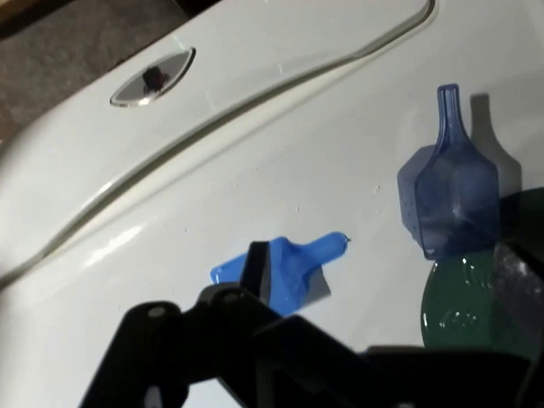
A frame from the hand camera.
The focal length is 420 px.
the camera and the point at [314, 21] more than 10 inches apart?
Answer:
Yes.
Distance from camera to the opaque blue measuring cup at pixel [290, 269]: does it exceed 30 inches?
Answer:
No.
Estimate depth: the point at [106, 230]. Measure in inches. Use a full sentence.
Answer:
In camera coordinates, the point at [106, 230] has a depth of 15.1 inches.
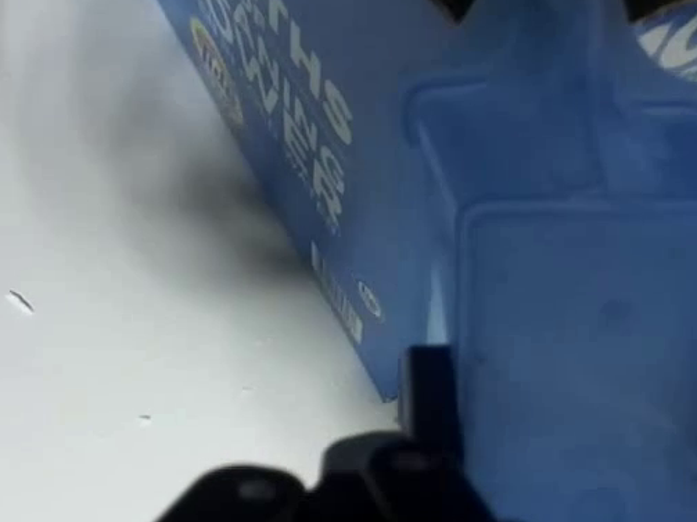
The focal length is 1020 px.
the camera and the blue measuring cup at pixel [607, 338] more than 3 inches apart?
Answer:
Yes.
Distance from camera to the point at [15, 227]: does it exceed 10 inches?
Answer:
Yes.
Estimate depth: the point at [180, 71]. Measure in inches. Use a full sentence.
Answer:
In camera coordinates, the point at [180, 71] has a depth of 18.5 inches.
